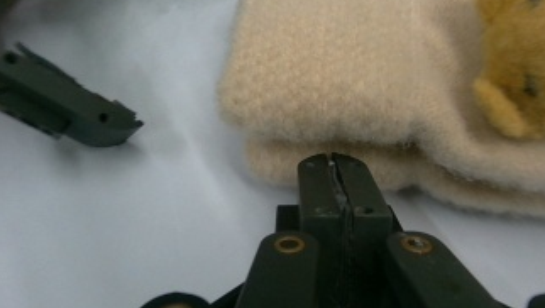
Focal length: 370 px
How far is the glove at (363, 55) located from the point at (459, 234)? 63 mm.
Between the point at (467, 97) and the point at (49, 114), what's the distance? 129 mm.
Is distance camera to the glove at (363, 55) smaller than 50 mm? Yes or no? No.
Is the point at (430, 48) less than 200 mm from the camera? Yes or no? Yes.
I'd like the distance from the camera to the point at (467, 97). 109 mm.
